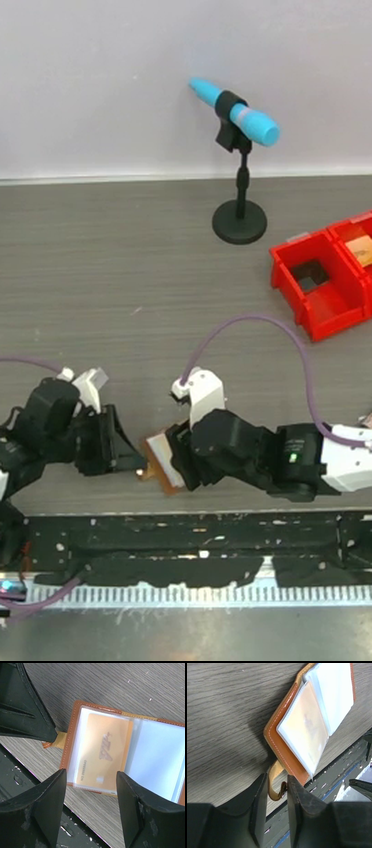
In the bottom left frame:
Q1. State whether the orange credit card near (104, 753) appears left or right of the gripper.
A) left B) right
A1. B)

Q2. remaining end effector advance to the orange credit card near (104, 753)?
A) 5 centimetres B) 9 centimetres C) 17 centimetres
A2. A)

